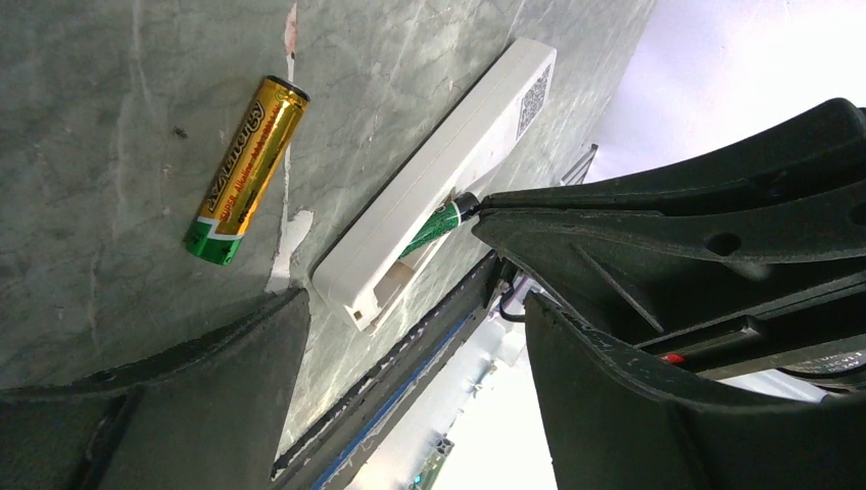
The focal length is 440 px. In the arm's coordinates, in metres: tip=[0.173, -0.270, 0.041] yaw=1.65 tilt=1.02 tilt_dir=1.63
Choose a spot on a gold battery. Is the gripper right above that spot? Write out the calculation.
Gold battery: pixel (278, 104)
Going straight down, the gripper lands at: (382, 282)
Error right in the picture ~ -0.012 m
Error up in the picture ~ 0.074 m
Picture right, in the arm's axes = (cos(yaw), sin(yaw)) = (cos(1.65), sin(1.65)) = (-0.079, 0.997)
Picture up, in the arm's axes = (-sin(yaw), cos(yaw)) = (-0.997, -0.079)
Move = error right * picture right + error up * picture up = -0.012 * (-0.079, 0.997) + 0.074 * (-0.997, -0.079) = (-0.073, -0.018) m
Goal = tip + move = (0.173, -0.270) + (-0.073, -0.018) = (0.100, -0.288) m
Distance to move = sqrt((-0.073)**2 + (-0.018)**2) = 0.075 m
Lined up (within 0.02 m)? 0.075 >= 0.02, so no
